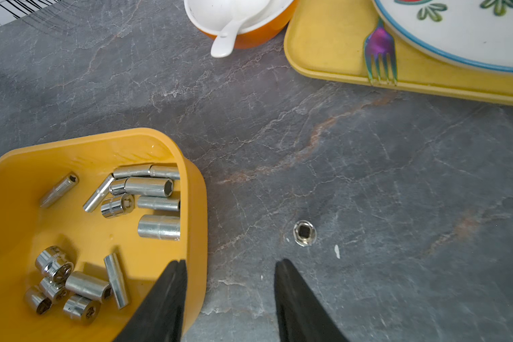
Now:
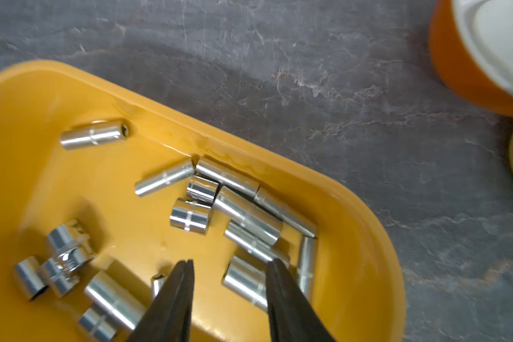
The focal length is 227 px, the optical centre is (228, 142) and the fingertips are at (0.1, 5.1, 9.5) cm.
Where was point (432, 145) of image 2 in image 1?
[249, 83]
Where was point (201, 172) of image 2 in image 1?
[117, 176]
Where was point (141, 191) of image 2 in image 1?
[88, 208]
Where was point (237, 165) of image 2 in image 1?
[136, 160]
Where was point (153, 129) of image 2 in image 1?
[89, 167]
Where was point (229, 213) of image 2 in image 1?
[136, 190]
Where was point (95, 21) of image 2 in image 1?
[49, 128]
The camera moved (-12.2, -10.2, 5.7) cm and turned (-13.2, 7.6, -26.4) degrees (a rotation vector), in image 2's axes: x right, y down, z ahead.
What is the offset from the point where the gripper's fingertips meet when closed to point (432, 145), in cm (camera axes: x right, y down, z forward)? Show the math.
Same point in image 1: (249, 83)
Lens distortion: small
With the camera's turn undone = (249, 83) rotated by (13.2, -7.6, 26.4) degrees = (259, 36)
Shift in x = 259 - 432 = -173 px
Pixels from centre = 259 - 228 = 31 px
Depth = (focal length * move right - pixels from centre * move ahead) / shift = (227 * (-12.2) - 31 * 5.7) / (-173) = (-2769.4 - 176.7) / (-173) = -2946.1 / (-173) = 17.0 cm
Right of the camera = (x - centre x) * depth / focal length = (432 - 228) * 17.0 / 227 = 15.3 cm
Down from the camera = (y - centre y) * depth / focal length = (145 - 142) * 17.0 / 227 = 0.2 cm
Offset = (right, down, depth) - fingertips = (15.3, 0.2, 17.0) - (0.1, 5.1, 9.5) = (15.2, -4.9, 7.5) cm
Between the fingers? no
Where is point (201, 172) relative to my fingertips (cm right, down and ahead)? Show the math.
Same point in image 1: (117, 176)
Lens distortion: small
With the camera's turn undone = (117, 176) rotated by (13.2, -7.6, 26.4) degrees = (84, 60)
Shift in x = 84 - 201 = -117 px
Pixels from centre = 84 - 228 = -144 px
Depth = (focal length * move right - pixels from centre * move ahead) / shift = (227 * (-12.2) - (-144) * 5.7) / (-117) = (-2769.4 - (-820.8)) / (-117) = -1948.6 / (-117) = 16.7 cm
Right of the camera = (x - centre x) * depth / focal length = (201 - 228) * 16.7 / 227 = -2.0 cm
Down from the camera = (y - centre y) * depth / focal length = (172 - 142) * 16.7 / 227 = 2.2 cm
Offset = (right, down, depth) - fingertips = (-2.0, 2.2, 16.7) - (0.1, 5.1, 9.5) = (-2.1, -2.9, 7.2) cm
Between the fingers? no
